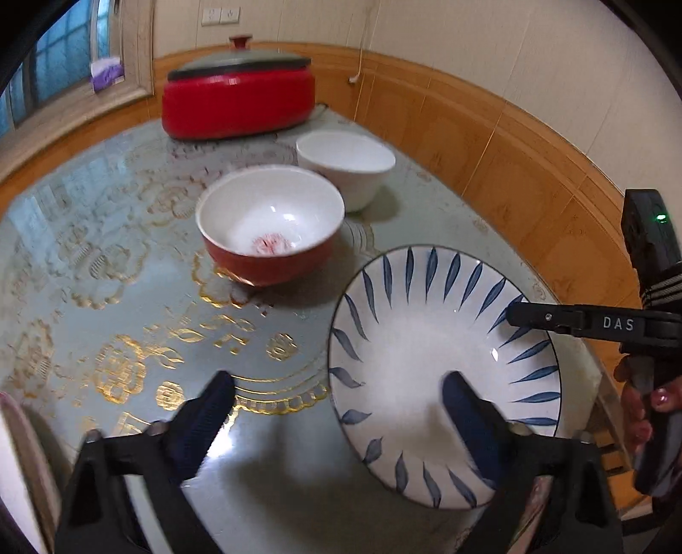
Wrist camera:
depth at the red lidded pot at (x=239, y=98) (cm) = 29
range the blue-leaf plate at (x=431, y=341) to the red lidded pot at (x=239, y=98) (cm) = 42
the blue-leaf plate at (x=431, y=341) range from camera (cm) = 19
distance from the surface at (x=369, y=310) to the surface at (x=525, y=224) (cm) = 92
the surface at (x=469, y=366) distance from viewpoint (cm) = 18
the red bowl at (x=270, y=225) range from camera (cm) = 22
